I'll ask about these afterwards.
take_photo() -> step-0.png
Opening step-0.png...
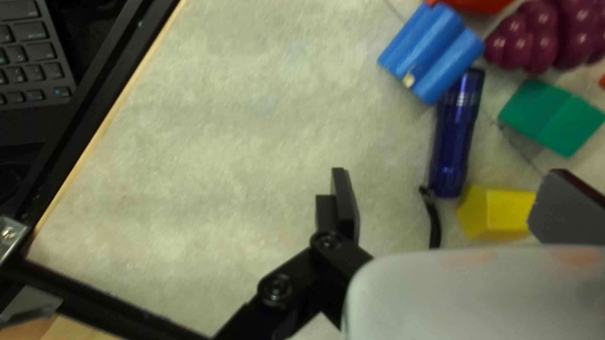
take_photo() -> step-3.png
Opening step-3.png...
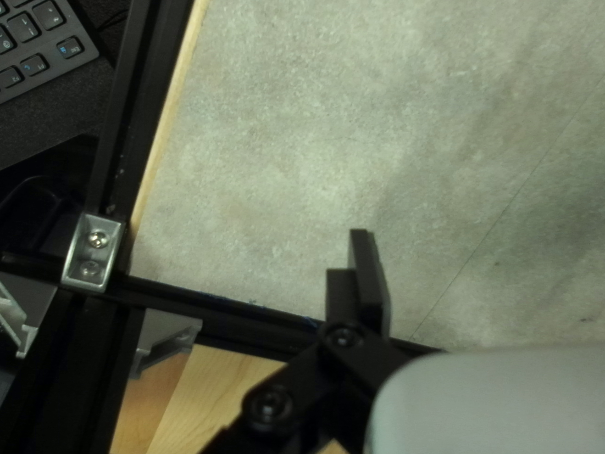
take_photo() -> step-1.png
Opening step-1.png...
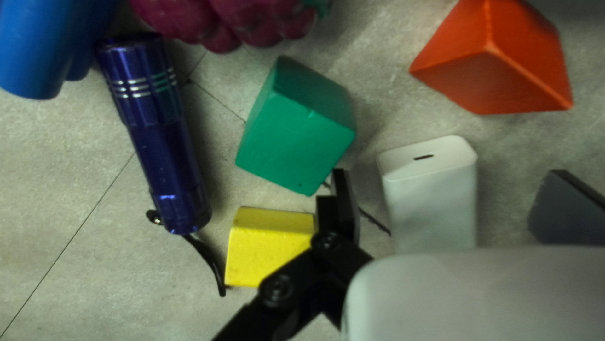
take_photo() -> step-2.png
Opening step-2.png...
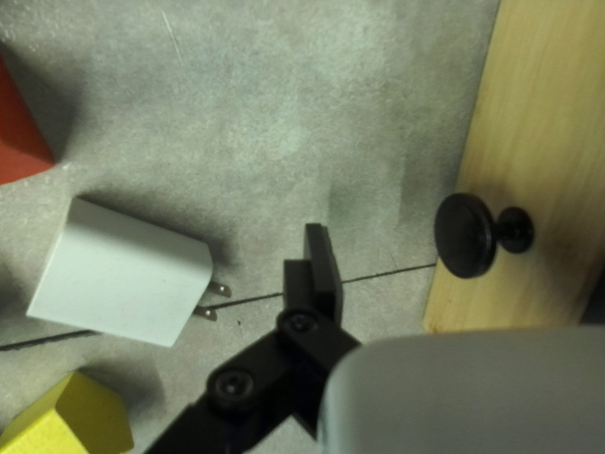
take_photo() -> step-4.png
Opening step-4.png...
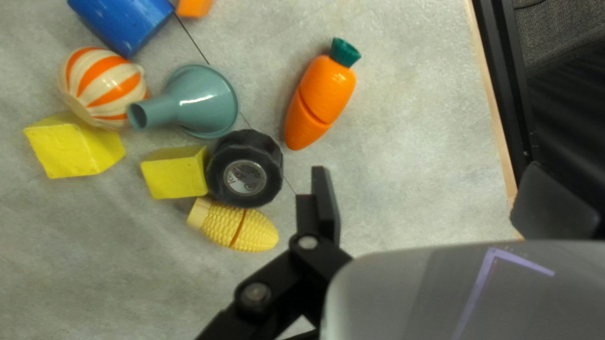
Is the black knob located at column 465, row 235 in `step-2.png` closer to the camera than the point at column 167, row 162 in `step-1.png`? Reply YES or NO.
NO
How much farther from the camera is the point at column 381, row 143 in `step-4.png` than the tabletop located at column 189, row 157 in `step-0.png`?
3.6 cm
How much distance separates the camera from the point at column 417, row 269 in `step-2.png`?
~22.5 cm
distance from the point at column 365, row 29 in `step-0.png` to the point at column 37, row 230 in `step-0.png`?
~27.2 cm
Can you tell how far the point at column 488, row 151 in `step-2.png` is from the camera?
~18.0 cm
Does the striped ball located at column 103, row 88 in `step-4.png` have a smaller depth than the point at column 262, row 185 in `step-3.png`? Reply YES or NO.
YES
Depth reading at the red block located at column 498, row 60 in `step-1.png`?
~10.1 cm
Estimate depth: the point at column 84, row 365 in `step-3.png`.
~19.9 cm
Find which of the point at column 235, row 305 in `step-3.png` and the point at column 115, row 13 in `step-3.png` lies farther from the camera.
the point at column 115, row 13 in `step-3.png`
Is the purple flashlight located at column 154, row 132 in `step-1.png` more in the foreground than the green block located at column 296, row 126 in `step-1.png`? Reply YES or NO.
NO
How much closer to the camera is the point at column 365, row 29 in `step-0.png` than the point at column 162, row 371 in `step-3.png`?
9.1 cm
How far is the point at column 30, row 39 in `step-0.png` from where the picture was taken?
~33.2 cm
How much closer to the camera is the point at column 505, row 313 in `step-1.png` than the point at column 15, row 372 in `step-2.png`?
11.1 cm
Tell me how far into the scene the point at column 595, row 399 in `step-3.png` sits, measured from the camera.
~7.1 cm
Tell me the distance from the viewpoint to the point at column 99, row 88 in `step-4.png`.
~19.2 cm
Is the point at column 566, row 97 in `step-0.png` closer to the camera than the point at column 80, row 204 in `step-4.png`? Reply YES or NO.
YES
